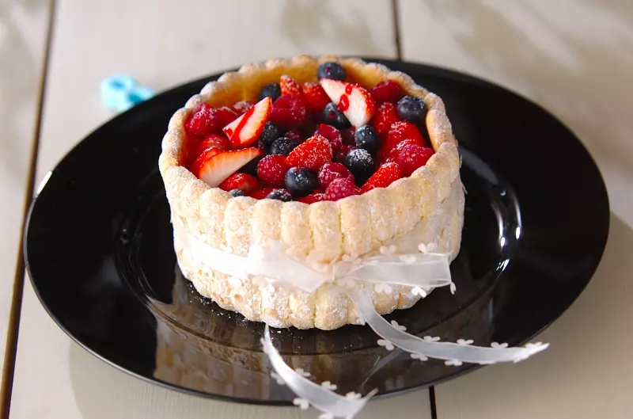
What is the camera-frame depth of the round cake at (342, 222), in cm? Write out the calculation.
Edges: (165, 193), (464, 193)
Real size parallel to the image plane ~ 15.6 cm
Apparent size = 464 - 165 = 299 px
Focal length ~ 2100 px
Depth = focal length * real size / apparent size = 2100 * 15.6 / 299 = 109.6 cm
